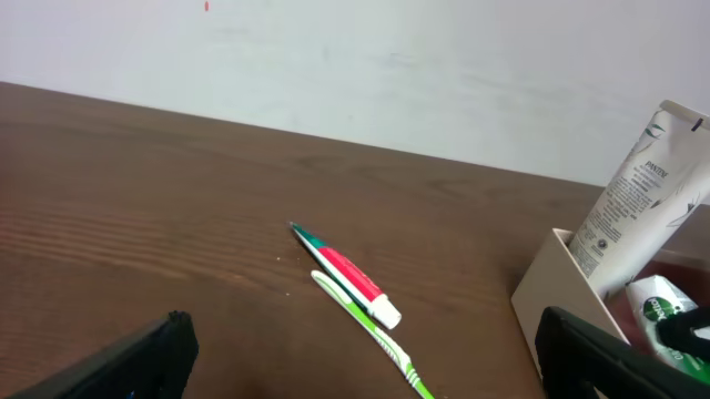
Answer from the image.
Input: Would moving the tube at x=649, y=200 rightward in the camera view bring it horizontally closer to the toothpaste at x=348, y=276?
a. yes b. no
Output: b.
Input: If the tube and the toothpaste were both pushed rightward across the camera's view, which of the tube or the toothpaste would be in the lead?
a. the tube b. the toothpaste
Output: a.
